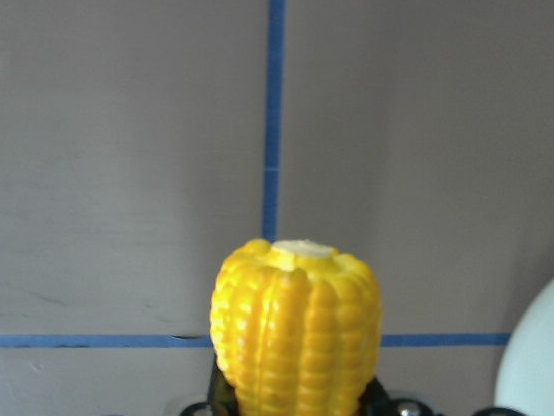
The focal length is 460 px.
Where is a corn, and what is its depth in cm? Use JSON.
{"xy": [294, 318], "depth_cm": 11.5}
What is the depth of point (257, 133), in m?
0.28
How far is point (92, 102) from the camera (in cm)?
27.7
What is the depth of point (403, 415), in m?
0.11
